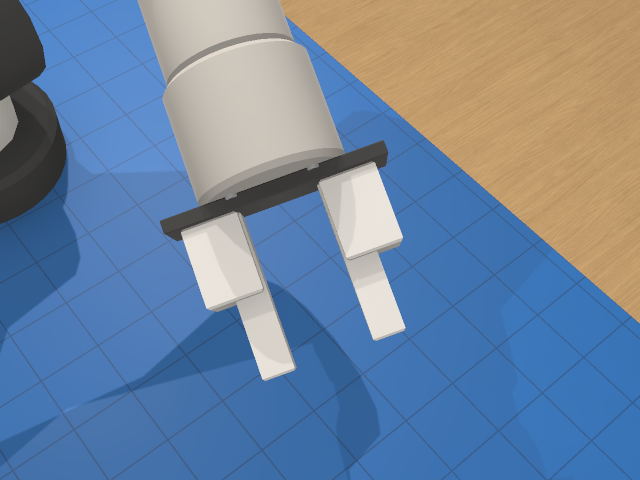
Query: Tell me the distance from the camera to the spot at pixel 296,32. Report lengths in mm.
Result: 604 mm
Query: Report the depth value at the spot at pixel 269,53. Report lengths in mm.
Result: 313 mm
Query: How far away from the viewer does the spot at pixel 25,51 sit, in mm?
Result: 443 mm
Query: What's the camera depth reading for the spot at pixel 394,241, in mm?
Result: 320 mm
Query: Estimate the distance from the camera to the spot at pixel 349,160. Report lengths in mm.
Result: 322 mm
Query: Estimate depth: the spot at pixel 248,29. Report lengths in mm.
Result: 316 mm
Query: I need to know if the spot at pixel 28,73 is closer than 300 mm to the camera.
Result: Nope
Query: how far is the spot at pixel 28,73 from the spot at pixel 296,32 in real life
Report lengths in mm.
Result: 214 mm
